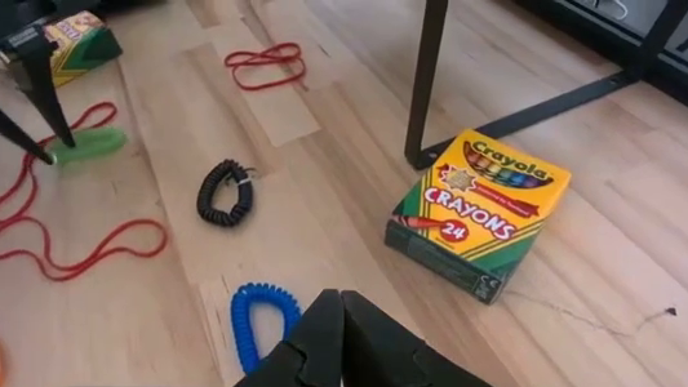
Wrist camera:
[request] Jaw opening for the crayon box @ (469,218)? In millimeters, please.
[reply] 72 mm.
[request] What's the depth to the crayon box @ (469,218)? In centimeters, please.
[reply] 23.9 cm.
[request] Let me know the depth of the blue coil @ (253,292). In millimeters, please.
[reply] 248 mm.
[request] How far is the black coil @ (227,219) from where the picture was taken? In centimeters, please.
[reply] 28.1 cm.
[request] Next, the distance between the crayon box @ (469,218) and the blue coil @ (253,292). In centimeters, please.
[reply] 13.2 cm.
